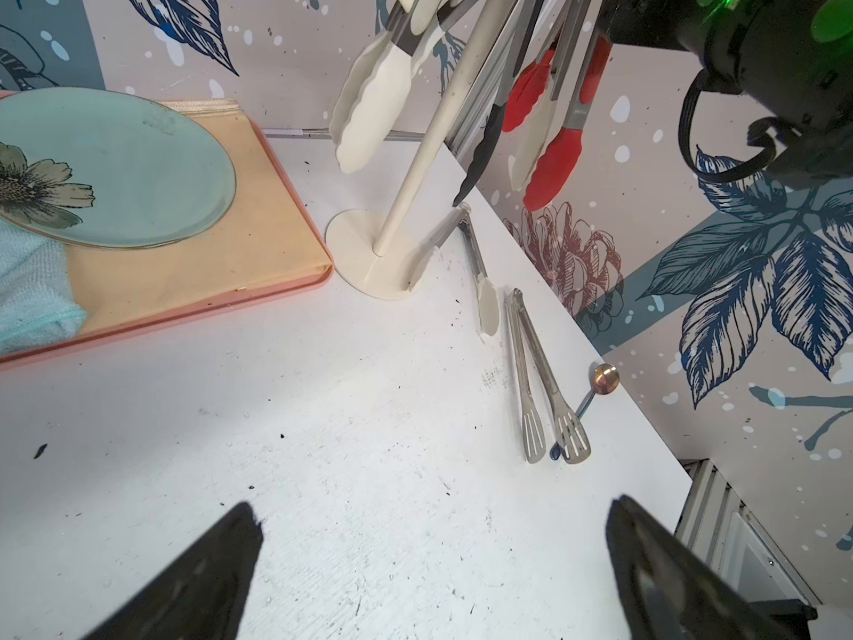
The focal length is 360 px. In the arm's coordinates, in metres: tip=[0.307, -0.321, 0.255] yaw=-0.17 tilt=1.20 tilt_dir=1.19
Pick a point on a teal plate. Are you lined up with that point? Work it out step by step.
Teal plate: pixel (90, 165)
Going straight down, the gripper lands at: (271, 584)
Gap right in the picture ≈ -0.247 m
Gap up in the picture ≈ 0.298 m
Picture right, in the arm's axes = (cos(yaw), sin(yaw)) = (cos(-0.17), sin(-0.17)) = (0.986, -0.169)
Picture up, in the arm's axes = (-sin(yaw), cos(yaw)) = (0.169, 0.986)
Move = gap right × picture right + gap up × picture up = -0.247 × (0.986, -0.169) + 0.298 × (0.169, 0.986) = (-0.193, 0.336) m
Target = tip + move = (0.307, -0.321) + (-0.193, 0.336) = (0.114, 0.015) m
Length of the move = √((-0.193)² + 0.336²) = 0.387 m
Lined up (within 0.02 m)? 0.387 ≥ 0.02, so no
